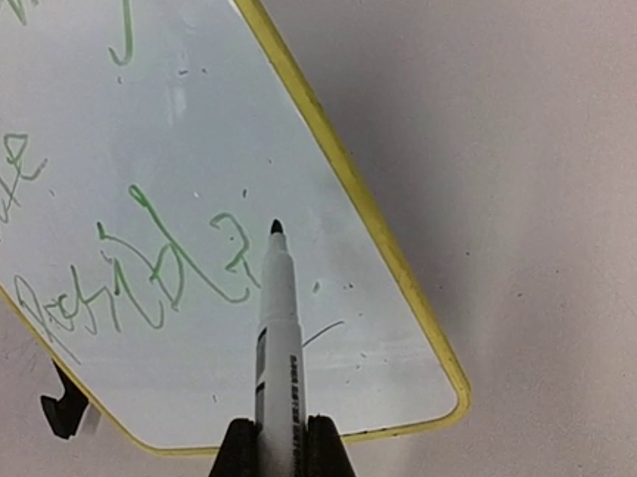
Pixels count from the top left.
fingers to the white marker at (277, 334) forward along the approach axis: 0.7 in
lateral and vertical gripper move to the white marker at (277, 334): 0.1 in to the left and 0.5 in up
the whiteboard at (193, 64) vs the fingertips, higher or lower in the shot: higher
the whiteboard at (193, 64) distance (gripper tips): 4.6 in
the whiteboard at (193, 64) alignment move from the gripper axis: 1.2 in to the left and 2.0 in up
